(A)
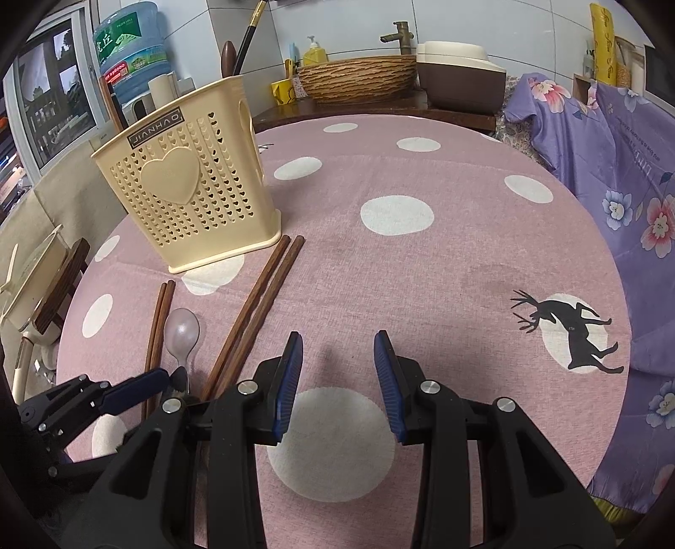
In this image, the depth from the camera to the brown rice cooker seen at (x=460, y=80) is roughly forty-two centimetres.
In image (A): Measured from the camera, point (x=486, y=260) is nineteen centimetres away.
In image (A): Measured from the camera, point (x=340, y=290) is nineteen centimetres away.
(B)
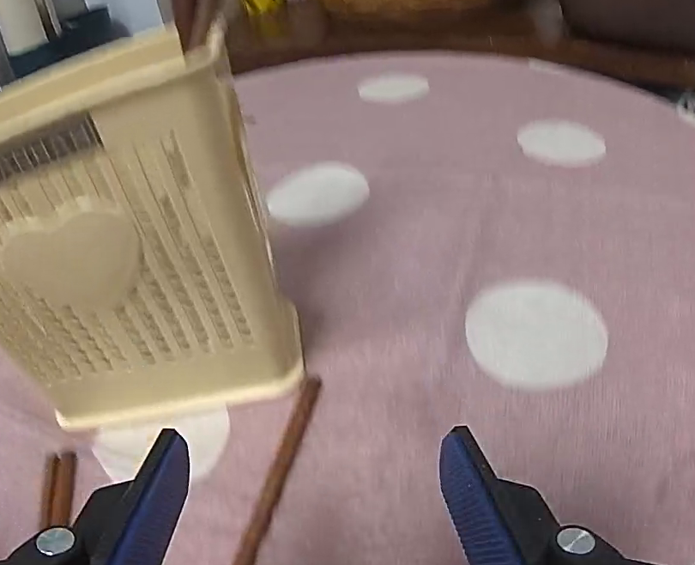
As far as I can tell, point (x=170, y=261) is eighteen centimetres from the camera.
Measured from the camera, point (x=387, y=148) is forty centimetres away.
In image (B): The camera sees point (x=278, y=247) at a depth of thirty-two centimetres.
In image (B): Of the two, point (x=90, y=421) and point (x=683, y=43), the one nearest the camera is point (x=90, y=421).
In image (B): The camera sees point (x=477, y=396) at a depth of twenty-two centimetres.
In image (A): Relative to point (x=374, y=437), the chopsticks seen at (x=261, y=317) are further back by six centimetres.
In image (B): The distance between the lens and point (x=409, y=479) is twenty centimetres.
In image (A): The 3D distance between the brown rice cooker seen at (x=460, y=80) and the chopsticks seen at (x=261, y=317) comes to sixty-two centimetres.
